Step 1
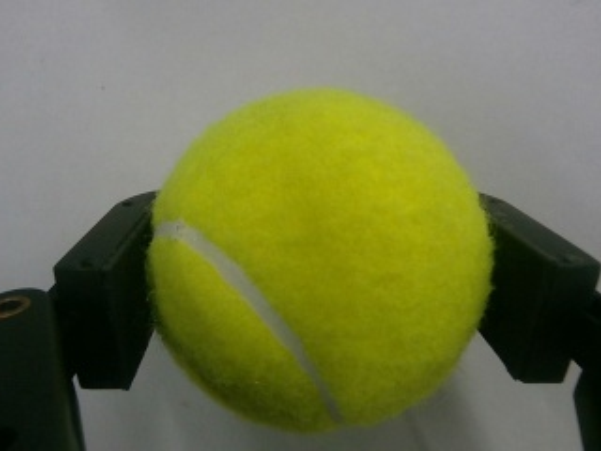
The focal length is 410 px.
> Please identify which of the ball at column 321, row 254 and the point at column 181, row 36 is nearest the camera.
the ball at column 321, row 254
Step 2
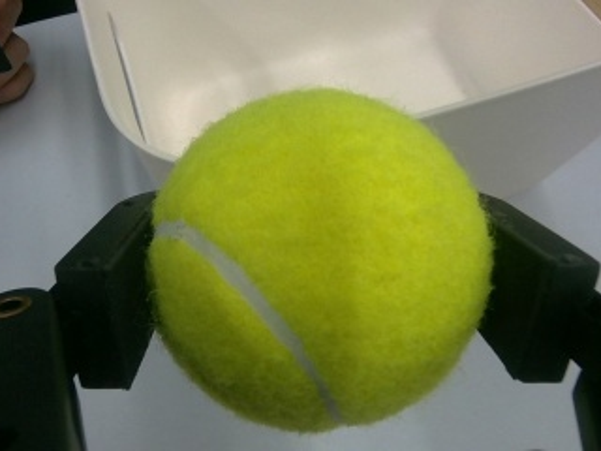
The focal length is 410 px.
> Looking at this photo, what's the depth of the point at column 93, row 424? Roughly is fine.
213 mm
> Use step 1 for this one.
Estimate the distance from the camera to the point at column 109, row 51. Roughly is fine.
153 mm
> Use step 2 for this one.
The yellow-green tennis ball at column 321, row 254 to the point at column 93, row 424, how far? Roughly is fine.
218 mm
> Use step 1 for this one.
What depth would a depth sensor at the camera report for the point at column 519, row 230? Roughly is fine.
82 mm
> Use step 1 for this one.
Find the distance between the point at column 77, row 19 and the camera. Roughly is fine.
159 mm
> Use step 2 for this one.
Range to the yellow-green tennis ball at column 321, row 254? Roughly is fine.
59 mm
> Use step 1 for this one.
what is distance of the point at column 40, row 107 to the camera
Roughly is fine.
143 mm
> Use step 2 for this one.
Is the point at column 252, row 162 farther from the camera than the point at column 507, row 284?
no
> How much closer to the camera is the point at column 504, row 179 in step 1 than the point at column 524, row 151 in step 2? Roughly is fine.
63 mm
